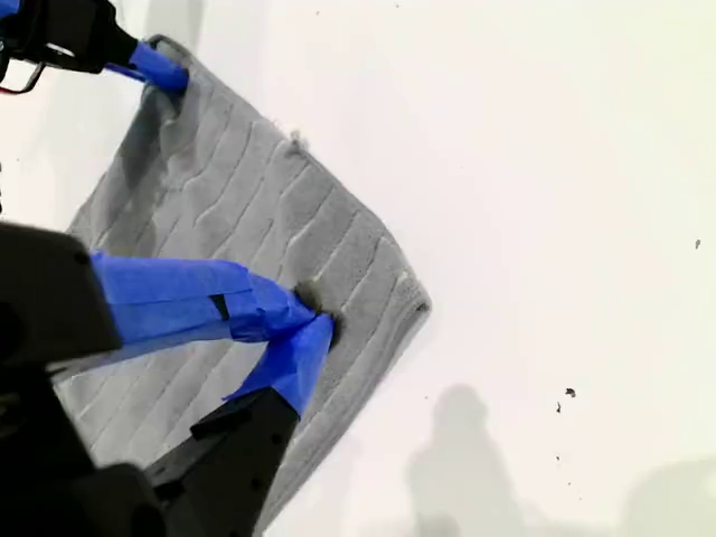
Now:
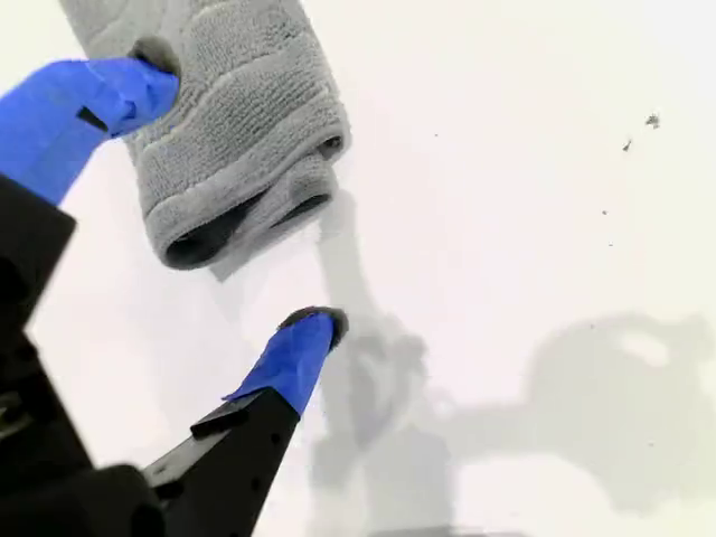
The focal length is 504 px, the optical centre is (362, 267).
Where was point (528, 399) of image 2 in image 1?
out of view
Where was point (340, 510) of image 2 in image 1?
out of view
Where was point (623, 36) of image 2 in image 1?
[549, 359]
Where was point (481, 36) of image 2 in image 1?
[453, 355]
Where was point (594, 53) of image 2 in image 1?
[532, 369]
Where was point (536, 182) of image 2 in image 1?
[510, 463]
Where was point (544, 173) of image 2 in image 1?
[515, 456]
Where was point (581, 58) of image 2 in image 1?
[524, 373]
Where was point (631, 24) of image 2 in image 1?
[552, 351]
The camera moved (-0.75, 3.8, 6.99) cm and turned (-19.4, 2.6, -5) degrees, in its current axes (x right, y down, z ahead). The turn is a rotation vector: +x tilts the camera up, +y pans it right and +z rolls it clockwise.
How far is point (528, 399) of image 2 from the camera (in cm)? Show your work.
In image 1: out of view, so can't triangulate
Estimated depth ≈ 16.8 cm
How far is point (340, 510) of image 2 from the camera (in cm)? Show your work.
In image 1: out of view, so can't triangulate
Estimated depth ≈ 20.0 cm
